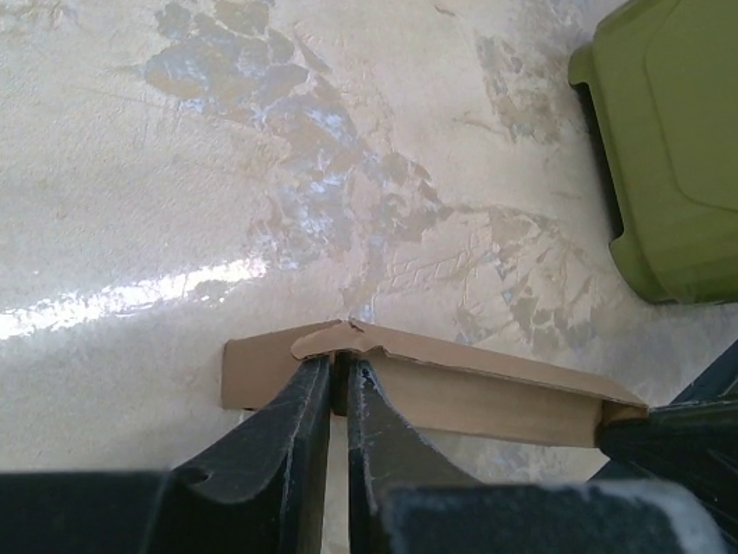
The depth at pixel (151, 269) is 20.6cm.
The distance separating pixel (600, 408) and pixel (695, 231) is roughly 20.1cm.
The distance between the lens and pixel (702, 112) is 34.1cm.
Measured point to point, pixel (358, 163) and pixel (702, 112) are 22.9cm apart.
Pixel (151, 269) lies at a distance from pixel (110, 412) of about 5.4cm.
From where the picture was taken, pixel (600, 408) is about 21.2cm away.
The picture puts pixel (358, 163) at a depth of 28.0cm.
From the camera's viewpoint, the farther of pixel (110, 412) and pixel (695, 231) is pixel (695, 231).
